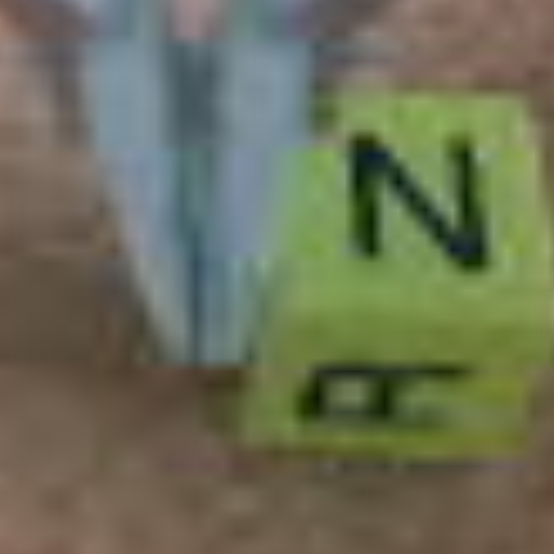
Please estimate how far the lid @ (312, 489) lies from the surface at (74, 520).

I don't see the lid anywhere in the frame.

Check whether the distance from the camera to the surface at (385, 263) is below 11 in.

yes

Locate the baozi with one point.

I can't tell, because I don't see any baozi.

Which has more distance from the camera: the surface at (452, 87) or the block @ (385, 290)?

the surface at (452, 87)

